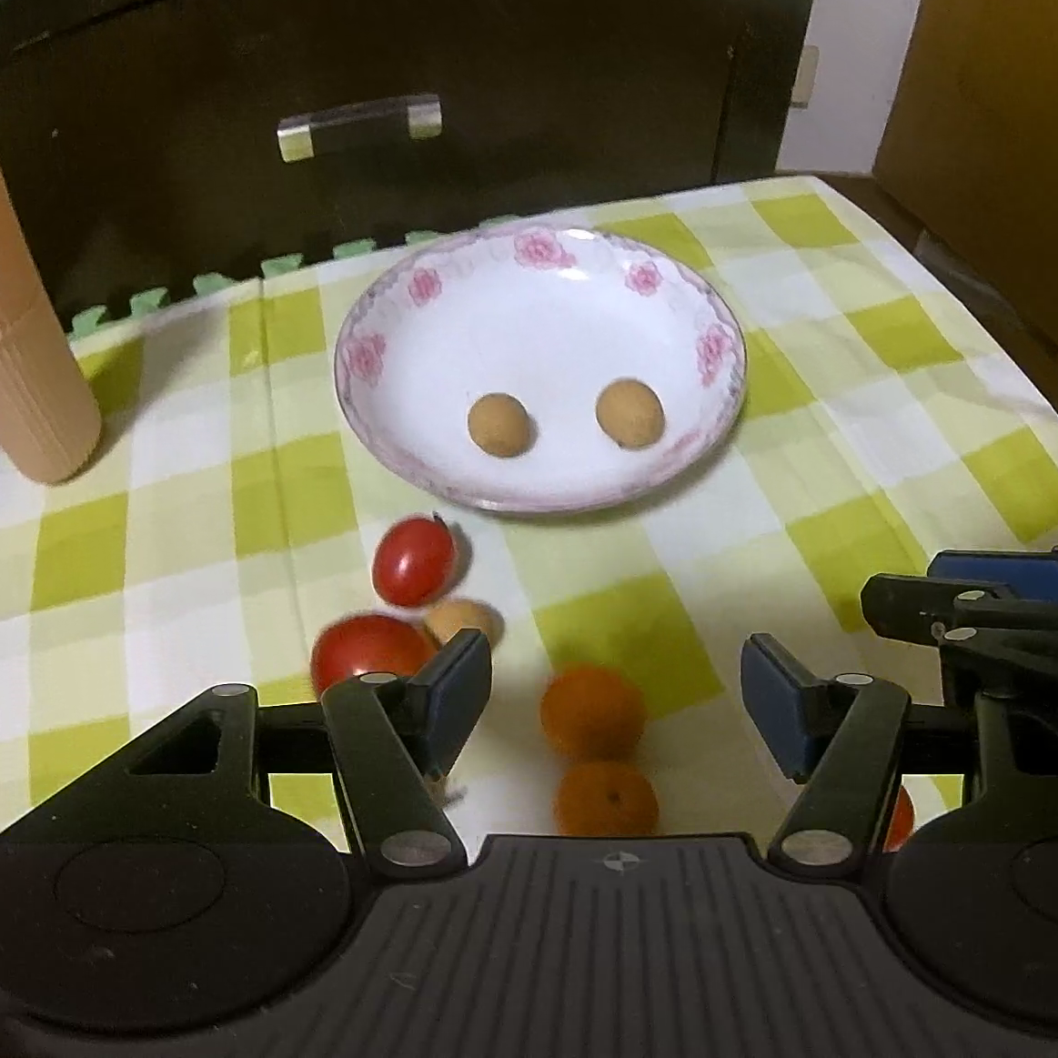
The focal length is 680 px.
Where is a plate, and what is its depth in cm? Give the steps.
Position in the image: (403, 302)
Opposite edges: (336, 392), (745, 343)
Size in pixels = √((745 − 336)² + (392 − 343)²) = 412 px
Real size ≈ 18.0 cm
Distance from the camera = focal length × real size ÷ size in pixels = 680 × 18.0 ÷ 412 = 29.7 cm
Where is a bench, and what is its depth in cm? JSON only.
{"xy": [395, 43], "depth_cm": 29.0}
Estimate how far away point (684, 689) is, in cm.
24.0
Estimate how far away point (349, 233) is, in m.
0.369
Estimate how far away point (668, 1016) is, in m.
0.040
